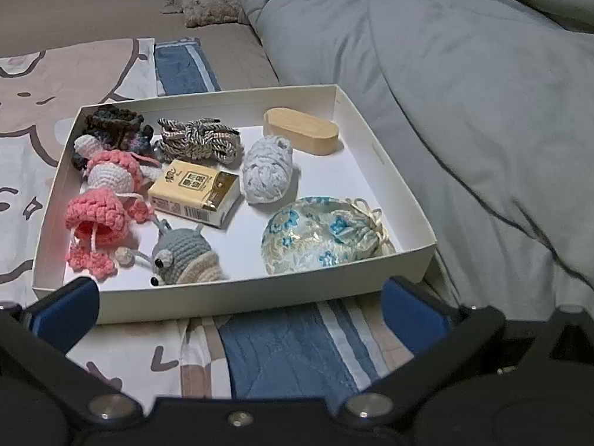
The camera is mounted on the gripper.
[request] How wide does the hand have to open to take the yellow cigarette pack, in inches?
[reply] ~3.1 inches.
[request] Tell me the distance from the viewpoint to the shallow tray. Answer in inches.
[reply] ~16.9 inches.
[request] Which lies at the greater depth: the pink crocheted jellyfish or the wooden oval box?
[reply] The wooden oval box.
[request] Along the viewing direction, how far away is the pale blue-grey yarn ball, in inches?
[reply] ~16.1 inches.
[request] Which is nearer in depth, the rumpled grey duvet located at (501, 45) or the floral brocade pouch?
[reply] The floral brocade pouch.
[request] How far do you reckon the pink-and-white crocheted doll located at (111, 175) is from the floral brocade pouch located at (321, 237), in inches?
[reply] ~7.8 inches.
